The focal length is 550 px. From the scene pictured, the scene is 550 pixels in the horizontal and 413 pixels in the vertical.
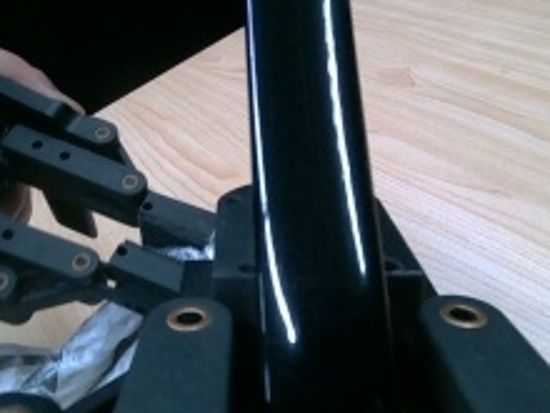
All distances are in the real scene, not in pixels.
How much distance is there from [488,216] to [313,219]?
27.8 cm

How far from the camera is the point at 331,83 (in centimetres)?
7.9

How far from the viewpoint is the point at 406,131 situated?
401 mm

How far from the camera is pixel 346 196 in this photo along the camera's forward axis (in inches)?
2.97

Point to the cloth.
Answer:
(51,361)

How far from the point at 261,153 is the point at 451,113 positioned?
1.168 feet

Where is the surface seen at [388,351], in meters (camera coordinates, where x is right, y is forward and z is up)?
(0.015, 0.071, -0.019)

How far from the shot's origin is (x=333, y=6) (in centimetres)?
8.2

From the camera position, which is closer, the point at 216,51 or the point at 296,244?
the point at 296,244

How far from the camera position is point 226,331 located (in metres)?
0.070

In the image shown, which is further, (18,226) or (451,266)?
(451,266)

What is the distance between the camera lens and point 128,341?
0.557ft

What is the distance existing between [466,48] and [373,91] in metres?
0.088

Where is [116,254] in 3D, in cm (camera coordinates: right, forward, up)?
(-4.5, 15.3, -1.3)

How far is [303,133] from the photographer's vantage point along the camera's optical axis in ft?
0.255

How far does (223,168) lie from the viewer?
1.403ft

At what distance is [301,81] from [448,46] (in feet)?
1.417
